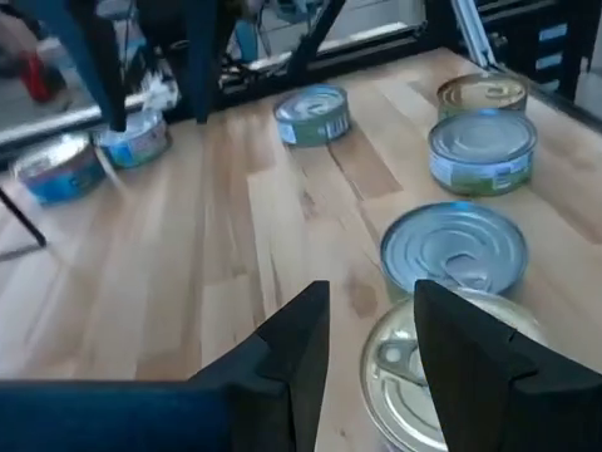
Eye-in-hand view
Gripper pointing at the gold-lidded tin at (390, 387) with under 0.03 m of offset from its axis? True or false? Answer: false
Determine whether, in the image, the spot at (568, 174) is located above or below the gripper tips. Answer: Above.
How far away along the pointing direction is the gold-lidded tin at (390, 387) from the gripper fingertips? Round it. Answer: Roughly 5 cm.
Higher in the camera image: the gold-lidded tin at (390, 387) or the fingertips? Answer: The fingertips.
